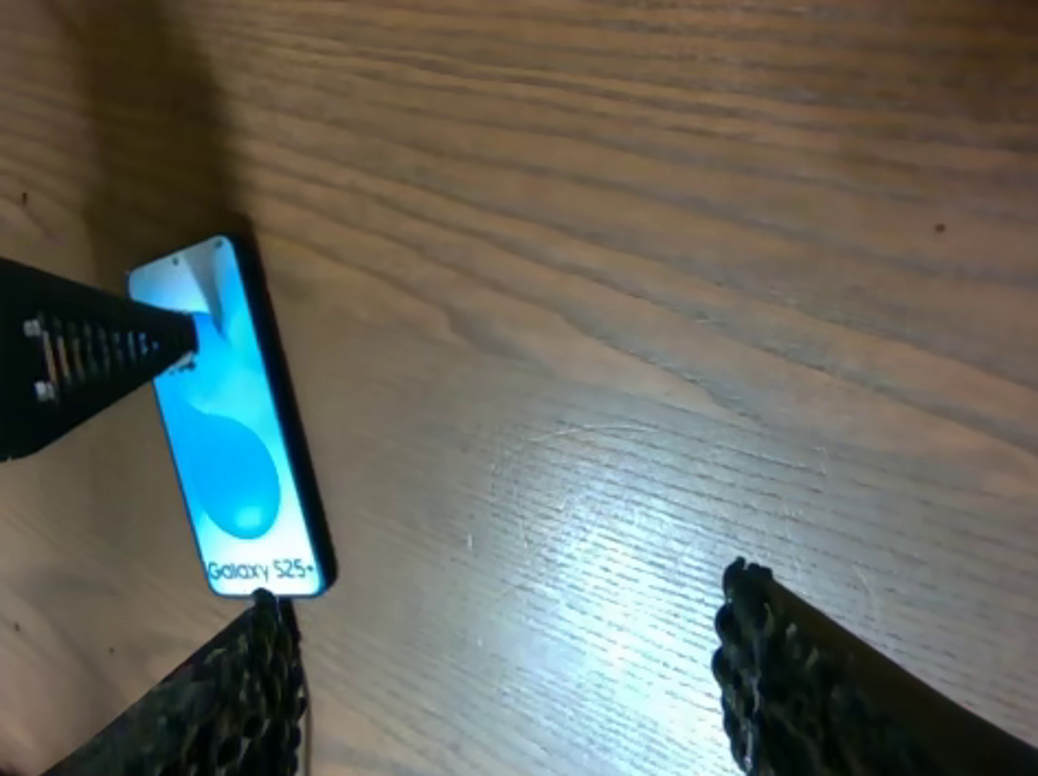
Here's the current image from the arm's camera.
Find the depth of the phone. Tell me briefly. About 30.3 centimetres.
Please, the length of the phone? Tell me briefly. Roughly 15.3 centimetres at its longest.
